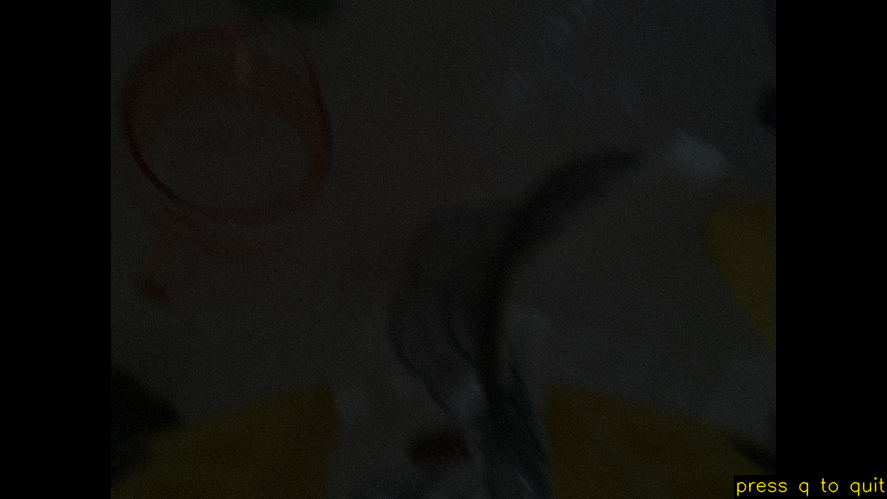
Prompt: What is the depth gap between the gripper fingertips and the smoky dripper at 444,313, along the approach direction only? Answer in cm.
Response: 7.3cm

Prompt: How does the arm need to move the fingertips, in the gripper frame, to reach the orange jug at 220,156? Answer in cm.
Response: left: 12.6cm / up: 1.9cm / forward: 16.8cm

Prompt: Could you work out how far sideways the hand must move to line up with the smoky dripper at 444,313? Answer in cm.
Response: right: 0.2cm

